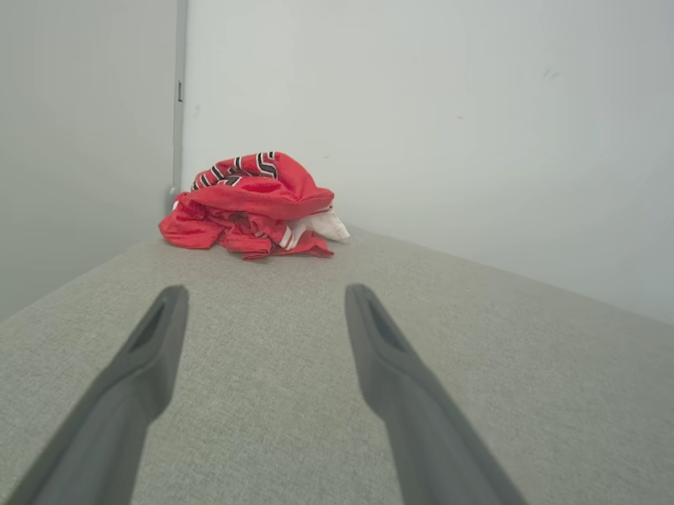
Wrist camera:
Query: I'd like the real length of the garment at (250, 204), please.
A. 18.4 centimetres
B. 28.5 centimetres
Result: A. 18.4 centimetres
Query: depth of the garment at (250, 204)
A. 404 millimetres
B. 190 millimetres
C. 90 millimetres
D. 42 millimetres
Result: A. 404 millimetres
